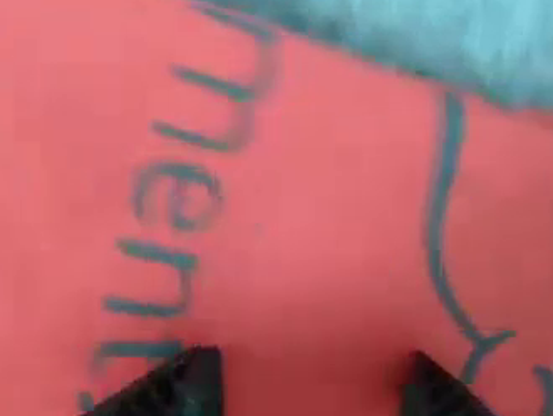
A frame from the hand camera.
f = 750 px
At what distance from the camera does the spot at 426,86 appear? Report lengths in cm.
12.2
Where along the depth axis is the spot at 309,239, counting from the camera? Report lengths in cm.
12.4
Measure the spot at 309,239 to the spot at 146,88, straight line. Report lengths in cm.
3.5
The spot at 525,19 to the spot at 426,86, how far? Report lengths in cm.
2.0
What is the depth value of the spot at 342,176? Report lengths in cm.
12.2
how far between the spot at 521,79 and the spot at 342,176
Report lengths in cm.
3.4
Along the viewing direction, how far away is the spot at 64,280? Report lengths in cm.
12.6
